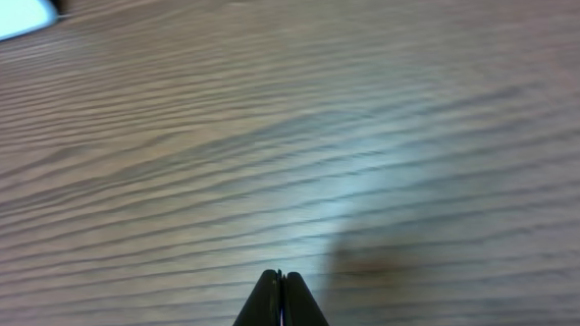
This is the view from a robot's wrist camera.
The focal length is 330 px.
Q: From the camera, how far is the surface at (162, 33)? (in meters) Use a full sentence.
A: The camera sees the surface at (162, 33) at a depth of 0.219 m.
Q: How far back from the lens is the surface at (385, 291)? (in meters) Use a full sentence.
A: The surface at (385, 291) lies at roughly 0.159 m from the camera.
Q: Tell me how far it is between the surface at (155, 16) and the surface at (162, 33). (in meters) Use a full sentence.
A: The surface at (155, 16) and the surface at (162, 33) sit about 0.015 m from each other.
